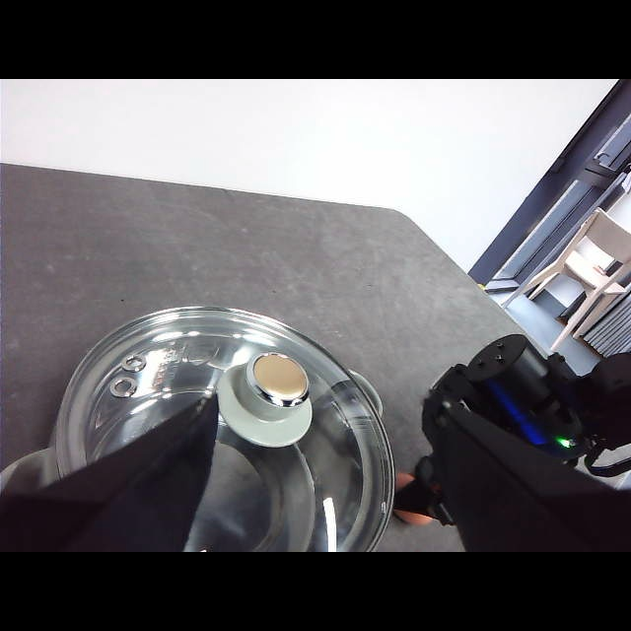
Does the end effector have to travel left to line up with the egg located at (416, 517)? nope
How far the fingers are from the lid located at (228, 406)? 6.8 inches
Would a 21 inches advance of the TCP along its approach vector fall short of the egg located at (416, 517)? nope
